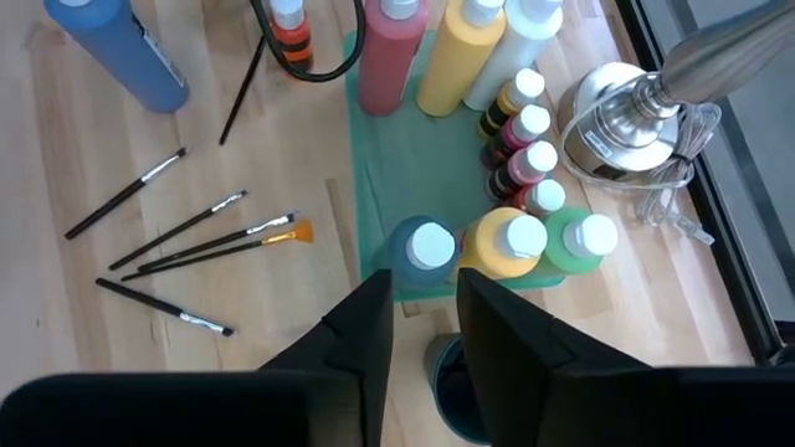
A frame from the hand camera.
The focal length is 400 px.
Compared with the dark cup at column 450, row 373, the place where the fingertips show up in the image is higher.
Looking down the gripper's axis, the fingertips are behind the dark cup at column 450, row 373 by 7.9 inches.
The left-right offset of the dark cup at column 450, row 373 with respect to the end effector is 1.6 inches right.
